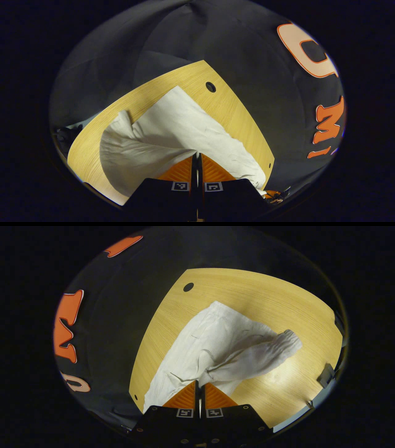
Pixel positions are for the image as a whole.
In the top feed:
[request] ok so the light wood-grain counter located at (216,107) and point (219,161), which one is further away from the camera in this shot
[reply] the light wood-grain counter located at (216,107)
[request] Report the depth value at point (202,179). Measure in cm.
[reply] 7.5 centimeters
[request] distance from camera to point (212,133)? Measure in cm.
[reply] 30.7 centimeters
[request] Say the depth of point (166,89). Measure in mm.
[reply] 277 millimeters
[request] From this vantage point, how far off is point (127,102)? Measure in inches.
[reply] 7.6 inches
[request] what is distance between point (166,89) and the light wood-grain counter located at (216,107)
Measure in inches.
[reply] 7.9 inches
